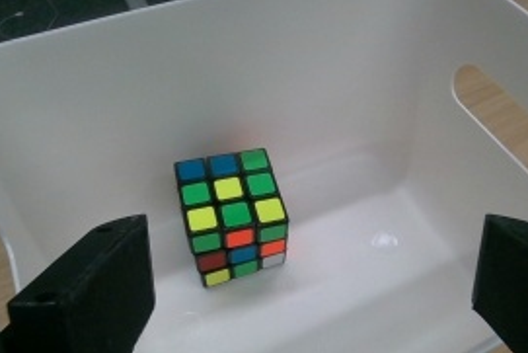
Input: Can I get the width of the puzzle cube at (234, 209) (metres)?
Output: 0.055
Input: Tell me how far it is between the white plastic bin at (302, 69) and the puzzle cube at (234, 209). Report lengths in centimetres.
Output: 9.2
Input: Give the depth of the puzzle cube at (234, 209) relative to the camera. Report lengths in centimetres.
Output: 23.2
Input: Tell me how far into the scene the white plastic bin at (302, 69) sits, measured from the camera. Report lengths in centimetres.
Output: 24.7
